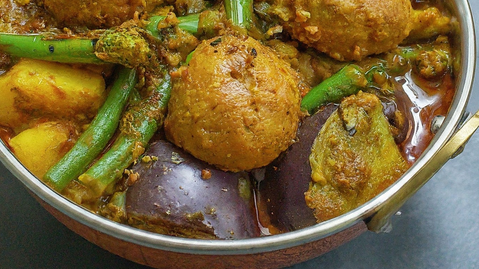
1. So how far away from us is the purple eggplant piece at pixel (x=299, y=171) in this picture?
23.0 cm
